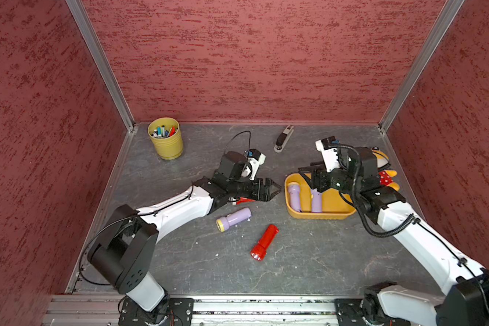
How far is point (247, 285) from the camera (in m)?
0.806
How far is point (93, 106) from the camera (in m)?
0.977
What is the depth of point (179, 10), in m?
0.866
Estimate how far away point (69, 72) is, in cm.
84.3
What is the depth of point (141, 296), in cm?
57.5
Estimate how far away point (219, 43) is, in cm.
95.5
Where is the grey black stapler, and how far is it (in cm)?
(282, 138), 112.2 cm
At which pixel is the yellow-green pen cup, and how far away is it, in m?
(164, 132), 1.064 m
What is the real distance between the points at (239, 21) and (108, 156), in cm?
74.1
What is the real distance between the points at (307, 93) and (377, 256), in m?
0.661
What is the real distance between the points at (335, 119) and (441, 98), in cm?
42.4
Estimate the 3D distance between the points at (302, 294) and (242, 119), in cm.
75.9
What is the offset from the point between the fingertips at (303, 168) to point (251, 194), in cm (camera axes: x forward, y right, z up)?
-4.8, -16.1, -7.3
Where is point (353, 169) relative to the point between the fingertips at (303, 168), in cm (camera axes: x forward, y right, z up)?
-19.7, 7.4, 1.3
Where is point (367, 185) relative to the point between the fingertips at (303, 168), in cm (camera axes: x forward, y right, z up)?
-19.1, 10.9, -2.7
